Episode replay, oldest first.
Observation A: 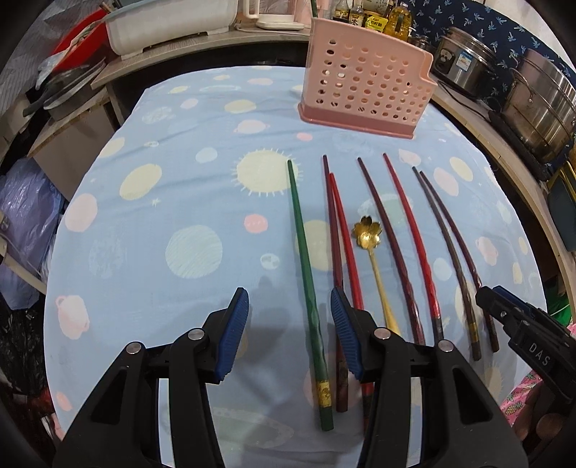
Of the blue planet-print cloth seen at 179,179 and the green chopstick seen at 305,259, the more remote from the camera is the blue planet-print cloth.
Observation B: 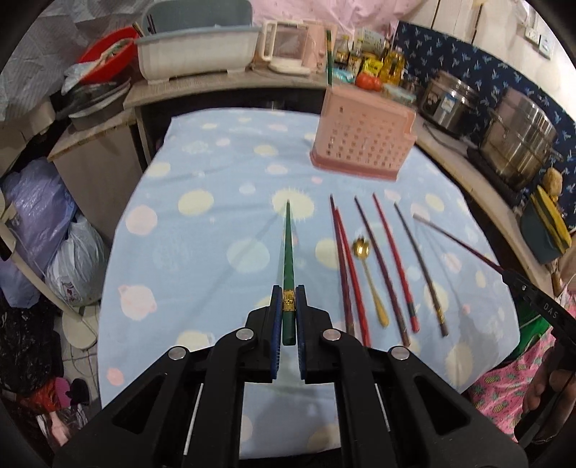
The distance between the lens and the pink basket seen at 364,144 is 35.4 centimetres.
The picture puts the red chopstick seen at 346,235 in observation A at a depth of 18.4 centimetres.
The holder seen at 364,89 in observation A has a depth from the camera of 22.9 centimetres.
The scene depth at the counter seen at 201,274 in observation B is 23.1 centimetres.
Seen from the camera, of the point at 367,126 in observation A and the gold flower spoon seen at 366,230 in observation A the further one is the point at 367,126 in observation A.
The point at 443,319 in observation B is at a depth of 23.1 centimetres.
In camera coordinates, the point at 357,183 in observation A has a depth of 22.2 centimetres.
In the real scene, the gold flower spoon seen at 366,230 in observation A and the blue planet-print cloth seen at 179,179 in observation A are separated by 18.6 centimetres, point to point.
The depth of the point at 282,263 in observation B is 25.8 centimetres.
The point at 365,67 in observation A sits 19.9 centimetres from the camera.
